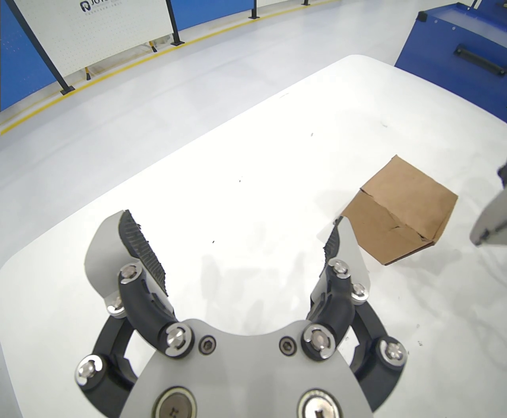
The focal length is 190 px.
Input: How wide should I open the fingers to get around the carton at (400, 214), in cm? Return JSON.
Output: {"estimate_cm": 8.4}
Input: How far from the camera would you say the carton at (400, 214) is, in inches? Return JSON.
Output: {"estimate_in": 7.3}
